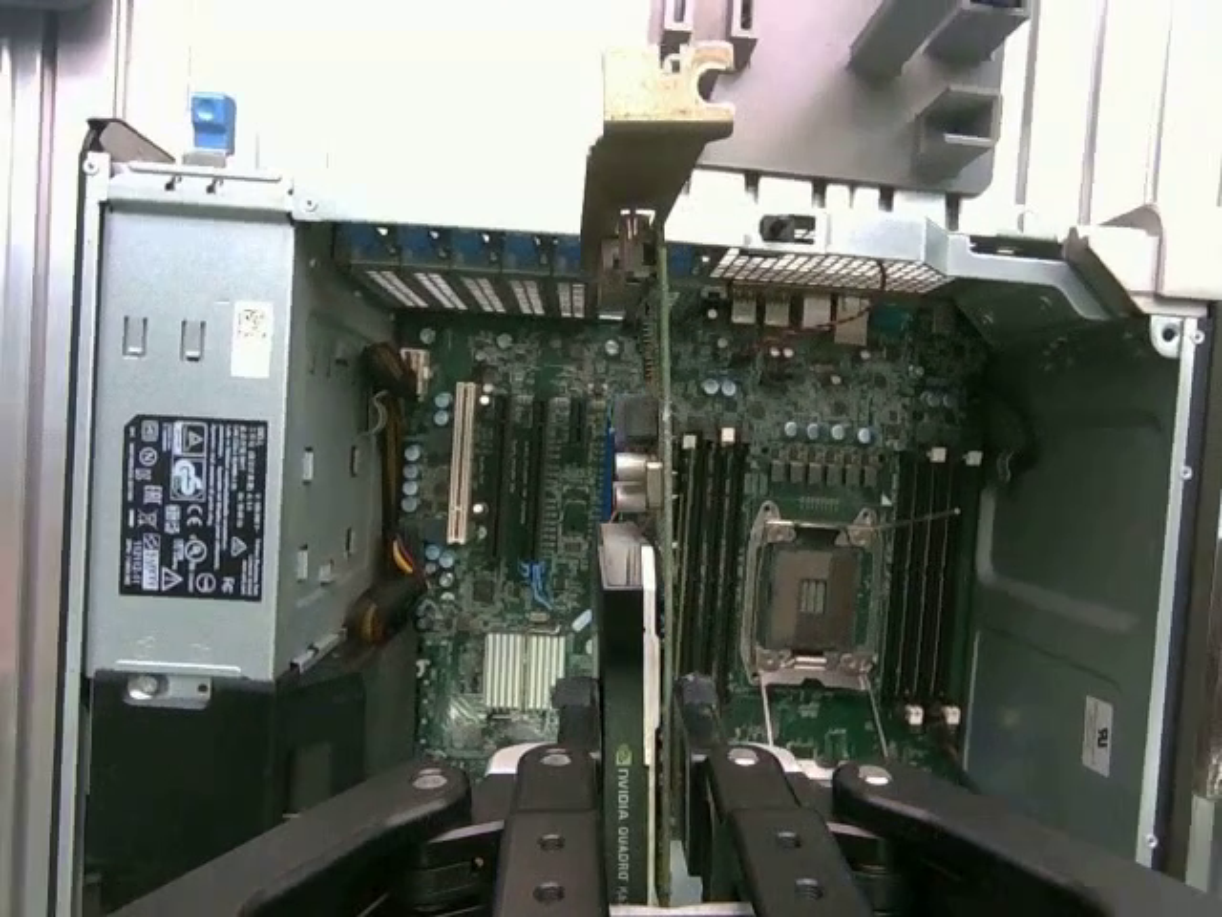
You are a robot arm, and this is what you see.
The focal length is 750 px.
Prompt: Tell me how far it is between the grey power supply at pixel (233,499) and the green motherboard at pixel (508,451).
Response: Roughly 164 millimetres.

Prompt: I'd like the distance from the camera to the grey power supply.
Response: Roughly 264 millimetres from the viewpoint.

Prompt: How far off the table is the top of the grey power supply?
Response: Its top is 157 millimetres up.

